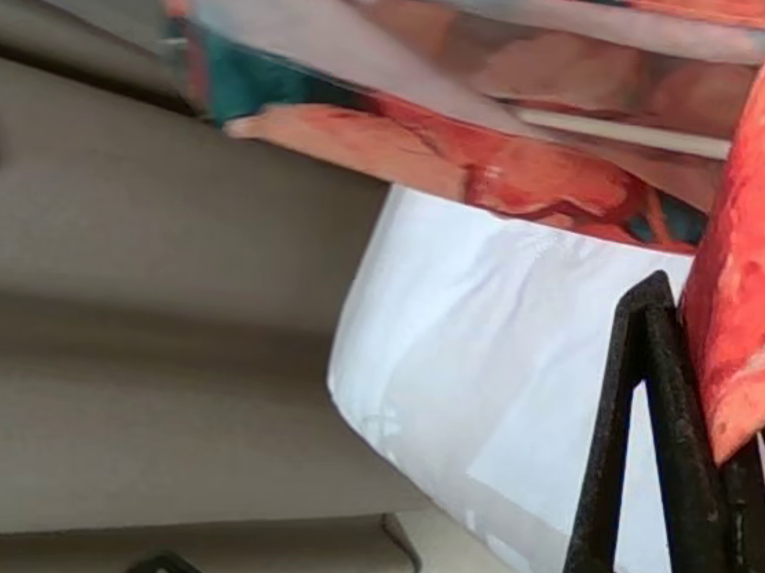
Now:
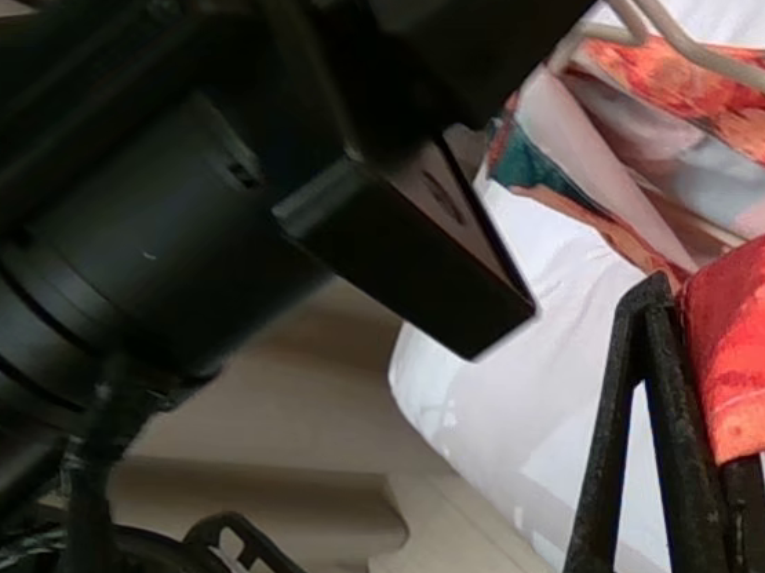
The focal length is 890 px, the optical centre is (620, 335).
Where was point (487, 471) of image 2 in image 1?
[434, 476]
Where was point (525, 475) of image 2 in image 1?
[473, 477]
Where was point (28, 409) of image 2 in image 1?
out of view
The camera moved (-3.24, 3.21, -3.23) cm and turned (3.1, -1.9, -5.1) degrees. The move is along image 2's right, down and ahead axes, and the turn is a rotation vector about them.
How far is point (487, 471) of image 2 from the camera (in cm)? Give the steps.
Same point in image 1: (434, 476)
Lens distortion: small
Corrected for the turn = (434, 476) rotated by (-3.1, 1.9, 5.1) degrees = (449, 509)
Parallax in x = 449 - 487 = -38 px
Pixels from centre = 449 - 620 = -171 px
Depth = (focal length * move right - pixels from centre * move ahead) / parallax = (890 * (-3.24) - (-171) * (-3.23)) / (-38) = (-2883.6 - 552.33) / (-38) = -3435.93 / (-38) = 90.4 cm
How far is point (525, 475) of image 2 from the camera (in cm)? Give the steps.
Same point in image 1: (473, 477)
Lens distortion: small
Corrected for the turn = (473, 477) rotated by (-3.1, 1.9, 5.1) degrees = (488, 513)
Parallax in y = 513 - 475 = 38 px
Pixels from centre = 513 - 335 = 178 px
Depth = (focal length * move down - pixels from centre * move ahead) / parallax = (890 * 3.21 - 178 * (-3.23)) / 38 = (2856.9 - (-574.94)) / 38 = 3431.84 / 38 = 90.3 cm
